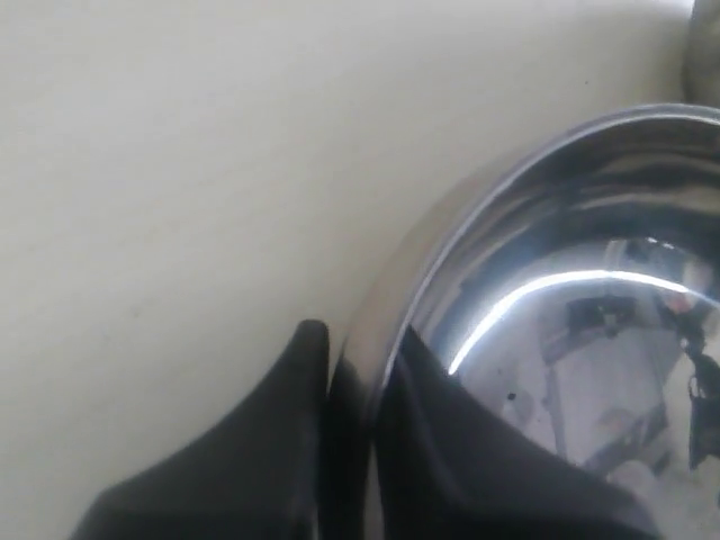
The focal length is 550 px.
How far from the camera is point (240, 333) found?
0.144 meters

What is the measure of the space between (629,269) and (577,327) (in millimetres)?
28

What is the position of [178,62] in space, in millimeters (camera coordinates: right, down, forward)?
(-48, -49, 149)

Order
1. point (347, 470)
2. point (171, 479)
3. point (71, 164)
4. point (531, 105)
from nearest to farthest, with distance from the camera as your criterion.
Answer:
point (171, 479) → point (347, 470) → point (71, 164) → point (531, 105)

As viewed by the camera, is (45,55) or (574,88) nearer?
(45,55)

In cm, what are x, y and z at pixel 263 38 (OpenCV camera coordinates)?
(-2.7, -5.8, 15.8)

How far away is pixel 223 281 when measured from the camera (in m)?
0.144

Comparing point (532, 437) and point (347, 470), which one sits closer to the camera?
point (347, 470)

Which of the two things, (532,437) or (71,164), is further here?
(532,437)

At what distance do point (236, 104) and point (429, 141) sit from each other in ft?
0.192

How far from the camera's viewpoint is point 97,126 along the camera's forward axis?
140 millimetres

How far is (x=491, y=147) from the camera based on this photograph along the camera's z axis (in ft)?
0.584

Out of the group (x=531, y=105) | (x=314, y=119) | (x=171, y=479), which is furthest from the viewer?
(x=531, y=105)

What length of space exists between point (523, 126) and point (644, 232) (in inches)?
2.02

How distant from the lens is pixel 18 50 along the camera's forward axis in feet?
0.448

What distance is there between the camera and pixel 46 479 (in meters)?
0.126

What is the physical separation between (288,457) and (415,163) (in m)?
0.115

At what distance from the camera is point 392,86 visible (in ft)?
0.556

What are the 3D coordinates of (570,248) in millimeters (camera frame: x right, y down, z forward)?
(67, 1, 175)

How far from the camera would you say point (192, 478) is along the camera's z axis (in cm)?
6.2

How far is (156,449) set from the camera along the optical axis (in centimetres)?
13.4
